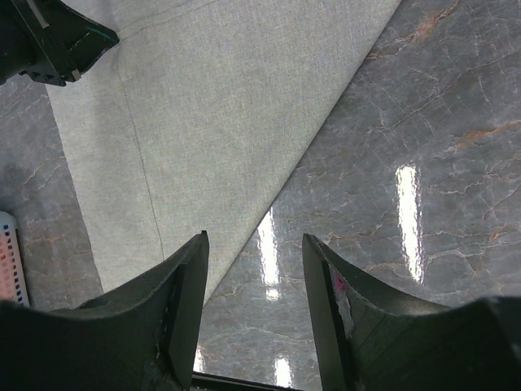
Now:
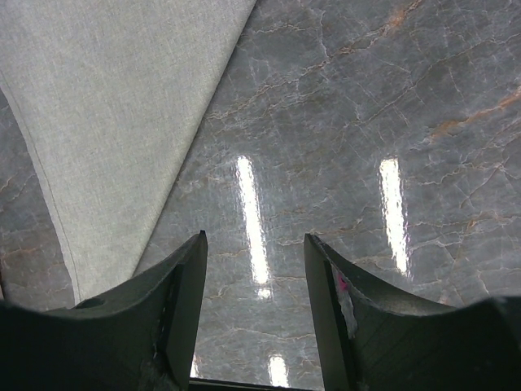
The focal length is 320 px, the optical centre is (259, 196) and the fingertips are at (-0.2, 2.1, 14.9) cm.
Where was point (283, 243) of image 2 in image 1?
[300, 246]
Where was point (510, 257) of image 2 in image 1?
out of view
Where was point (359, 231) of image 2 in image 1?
[377, 237]
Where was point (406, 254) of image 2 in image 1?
[423, 262]
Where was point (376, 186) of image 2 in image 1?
[396, 192]
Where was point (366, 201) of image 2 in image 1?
[387, 208]
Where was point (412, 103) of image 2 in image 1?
[438, 111]
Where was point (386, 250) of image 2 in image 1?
[403, 257]
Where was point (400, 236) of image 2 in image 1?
[416, 244]
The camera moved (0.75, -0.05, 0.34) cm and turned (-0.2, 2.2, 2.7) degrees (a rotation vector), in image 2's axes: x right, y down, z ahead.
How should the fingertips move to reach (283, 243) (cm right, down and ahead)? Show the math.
Same point in image 1: (300, 246)
Lens distortion: small
Corrected for the turn = (300, 246) rotated by (0.2, -2.2, -2.7) degrees = (290, 243)
Disparity in x = 290 - 283 = 7 px, too small to triangulate
Estimated depth ≈ 33.4 cm
Right of the camera = (x - centre x) · depth / focal length = (283 - 259) · 33.4 / 320 = 2.5 cm
Down from the camera = (y - centre y) · depth / focal length = (243 - 196) · 33.4 / 320 = 4.9 cm
From the fingertips = (right, down, depth) - fingertips = (2.5, 4.9, 33.4) - (-0.2, 2.1, 14.9) = (2.7, 2.8, 18.5) cm
Would the fingertips close on that exact spot? no
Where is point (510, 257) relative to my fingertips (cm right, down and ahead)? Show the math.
Same point in image 1: out of view, so can't triangulate
Estimated depth ≈ 27.5 cm
Right of the camera ≈ 21.9 cm
Down from the camera ≈ 5.4 cm
From the fingertips = (right, down, depth) - fingertips = (21.9, 5.4, 27.5) - (-0.2, 2.1, 14.9) = (22.1, 3.3, 12.6) cm
Would the fingertips close on that exact spot? no
